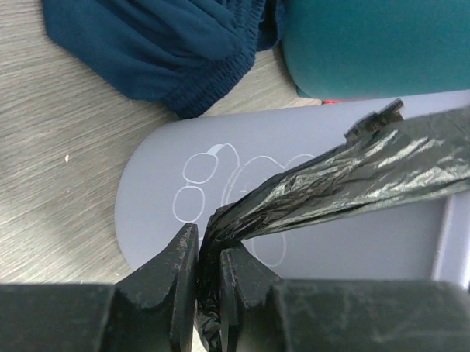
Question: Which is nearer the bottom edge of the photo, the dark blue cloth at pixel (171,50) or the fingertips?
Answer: The fingertips.

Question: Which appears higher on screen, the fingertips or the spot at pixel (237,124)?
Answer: The spot at pixel (237,124).

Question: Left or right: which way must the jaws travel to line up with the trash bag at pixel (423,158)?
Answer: right

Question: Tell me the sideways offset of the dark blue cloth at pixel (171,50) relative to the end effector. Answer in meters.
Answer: 0.032 to the left

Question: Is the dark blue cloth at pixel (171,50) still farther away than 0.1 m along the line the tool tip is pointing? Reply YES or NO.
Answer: YES.

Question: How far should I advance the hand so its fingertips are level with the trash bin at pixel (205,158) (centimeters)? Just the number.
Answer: 9.6

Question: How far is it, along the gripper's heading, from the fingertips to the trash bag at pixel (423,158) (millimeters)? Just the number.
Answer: 8

